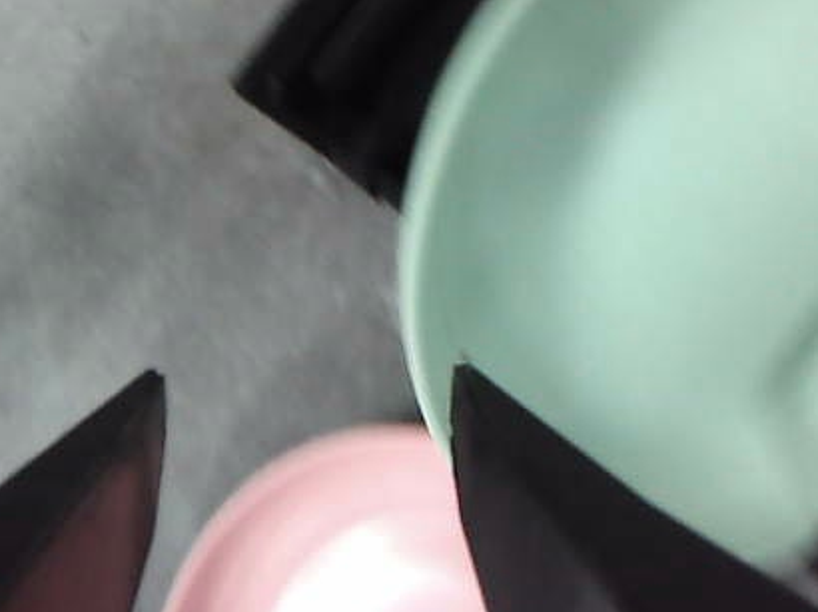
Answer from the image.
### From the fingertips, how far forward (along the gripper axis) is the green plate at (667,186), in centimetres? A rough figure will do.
13 centimetres.

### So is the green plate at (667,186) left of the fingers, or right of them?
Right.

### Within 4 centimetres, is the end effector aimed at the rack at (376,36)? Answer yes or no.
Yes.

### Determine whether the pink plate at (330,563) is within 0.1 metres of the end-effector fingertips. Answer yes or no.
No.

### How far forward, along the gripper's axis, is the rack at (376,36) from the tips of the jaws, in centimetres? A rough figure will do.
22 centimetres.

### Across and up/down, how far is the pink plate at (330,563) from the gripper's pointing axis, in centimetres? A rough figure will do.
1 centimetre right, 18 centimetres down.

